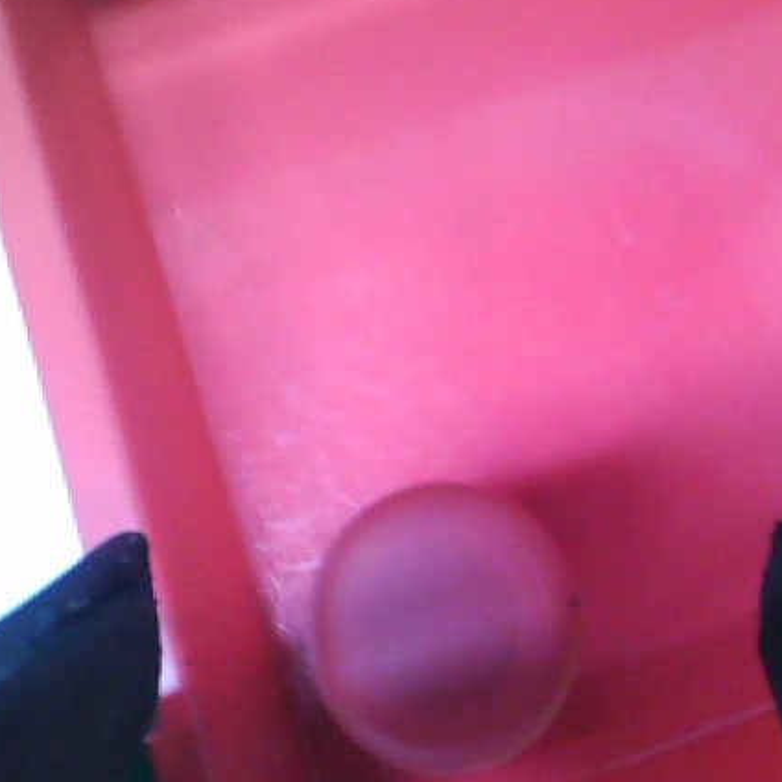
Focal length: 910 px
Please check if the fingers are aligned to the red tray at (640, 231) within 3.4 centimetres.
No
How far does the camera sit from the red tray? Roughly is fine.
Somewhere near 22 centimetres.
